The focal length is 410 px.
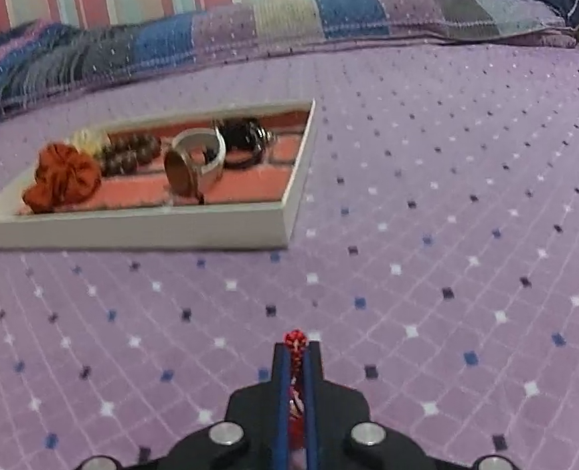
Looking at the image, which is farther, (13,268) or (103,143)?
(103,143)

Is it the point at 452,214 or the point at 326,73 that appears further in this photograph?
the point at 326,73

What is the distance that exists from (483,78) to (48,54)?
4.197 feet

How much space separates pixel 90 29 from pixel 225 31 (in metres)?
0.955

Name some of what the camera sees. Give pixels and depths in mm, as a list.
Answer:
- red knotted charm (294,340): 127 mm
- white tray (132,232): 303 mm
- orange scrunchie (62,182): 386 mm

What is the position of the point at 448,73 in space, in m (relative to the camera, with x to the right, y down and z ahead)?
(0.289, -0.297, 0.673)

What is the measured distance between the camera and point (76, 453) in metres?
0.163

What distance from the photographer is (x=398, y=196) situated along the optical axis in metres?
0.332

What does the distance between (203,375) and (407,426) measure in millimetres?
107

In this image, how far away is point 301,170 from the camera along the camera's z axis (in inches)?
13.52

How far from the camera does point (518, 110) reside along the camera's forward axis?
48.0cm

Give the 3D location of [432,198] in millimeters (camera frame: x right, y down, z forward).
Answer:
(116, -30, 322)

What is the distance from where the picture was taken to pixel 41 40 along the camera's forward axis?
4.170ft

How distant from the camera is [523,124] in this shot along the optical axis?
44.0cm

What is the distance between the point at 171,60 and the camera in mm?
961

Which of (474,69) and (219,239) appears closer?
(219,239)

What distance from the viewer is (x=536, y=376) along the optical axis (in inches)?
6.77

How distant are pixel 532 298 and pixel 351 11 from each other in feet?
3.123
